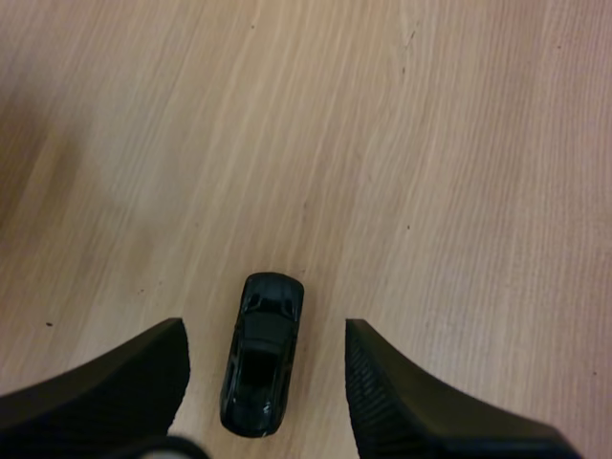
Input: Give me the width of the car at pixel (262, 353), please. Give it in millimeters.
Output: 27 mm
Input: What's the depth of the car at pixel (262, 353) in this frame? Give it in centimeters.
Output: 15 cm
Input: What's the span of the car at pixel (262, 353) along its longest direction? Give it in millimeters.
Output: 67 mm
